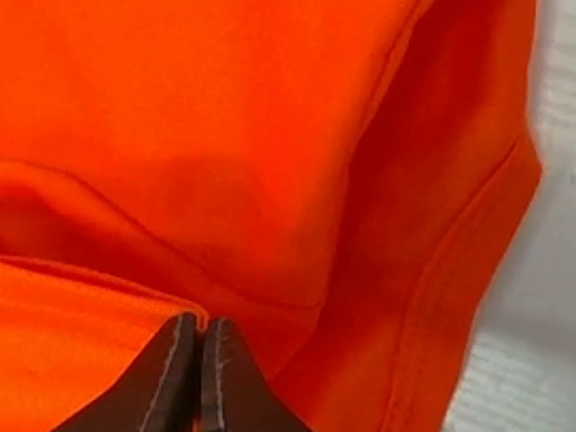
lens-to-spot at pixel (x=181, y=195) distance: 20.5 centimeters
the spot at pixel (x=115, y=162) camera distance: 21.2 centimeters
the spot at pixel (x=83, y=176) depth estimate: 21.8 centimeters
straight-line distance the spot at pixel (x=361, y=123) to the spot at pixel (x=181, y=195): 5.2 centimeters
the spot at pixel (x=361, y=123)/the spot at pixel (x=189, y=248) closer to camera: The spot at pixel (x=361, y=123)
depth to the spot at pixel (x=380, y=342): 19.5 centimeters
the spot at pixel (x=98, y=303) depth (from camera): 20.4 centimeters
